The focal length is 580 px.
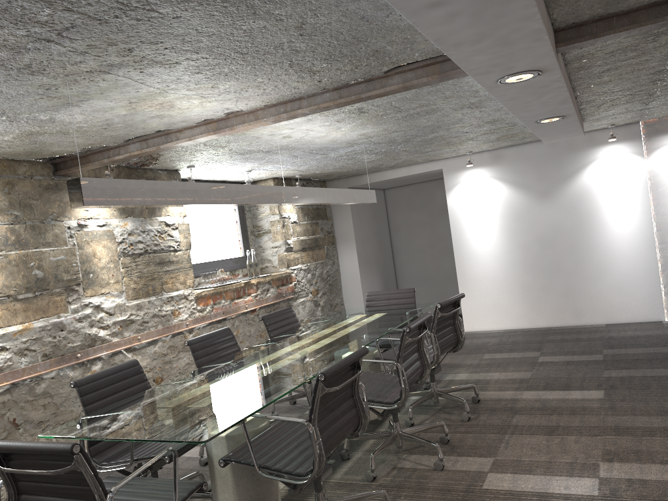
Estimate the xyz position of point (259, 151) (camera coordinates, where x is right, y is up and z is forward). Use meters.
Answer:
(-0.61, 0.80, 4.70)

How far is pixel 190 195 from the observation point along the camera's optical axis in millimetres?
2828

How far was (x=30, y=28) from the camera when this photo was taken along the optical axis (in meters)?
1.81

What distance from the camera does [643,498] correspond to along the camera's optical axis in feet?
8.65

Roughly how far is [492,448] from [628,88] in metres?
2.74

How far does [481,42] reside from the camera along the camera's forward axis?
2141 mm

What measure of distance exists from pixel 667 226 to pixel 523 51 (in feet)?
9.94

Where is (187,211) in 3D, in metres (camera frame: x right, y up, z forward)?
(-1.45, 0.39, 5.74)

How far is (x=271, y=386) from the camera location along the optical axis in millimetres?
2766

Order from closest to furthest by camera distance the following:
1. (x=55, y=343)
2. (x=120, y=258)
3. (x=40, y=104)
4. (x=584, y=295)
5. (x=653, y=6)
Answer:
(x=653, y=6)
(x=40, y=104)
(x=55, y=343)
(x=120, y=258)
(x=584, y=295)

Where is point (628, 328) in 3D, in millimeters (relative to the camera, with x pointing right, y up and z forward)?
(3102, -821, 6094)

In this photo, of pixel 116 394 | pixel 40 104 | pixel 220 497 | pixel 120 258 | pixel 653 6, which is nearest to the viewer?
pixel 653 6

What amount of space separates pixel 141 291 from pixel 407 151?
3.00m

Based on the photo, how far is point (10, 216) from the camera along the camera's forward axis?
362 cm

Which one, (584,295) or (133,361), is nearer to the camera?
(133,361)

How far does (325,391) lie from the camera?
2402 mm

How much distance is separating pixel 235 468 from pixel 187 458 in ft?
4.42

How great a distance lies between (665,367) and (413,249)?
14.9 ft

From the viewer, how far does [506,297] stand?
6.90m

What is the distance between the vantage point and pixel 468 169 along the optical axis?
698cm

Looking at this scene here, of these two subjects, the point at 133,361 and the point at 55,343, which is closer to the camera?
the point at 133,361

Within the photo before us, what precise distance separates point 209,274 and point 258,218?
142 cm

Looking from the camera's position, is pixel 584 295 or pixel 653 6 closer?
pixel 653 6
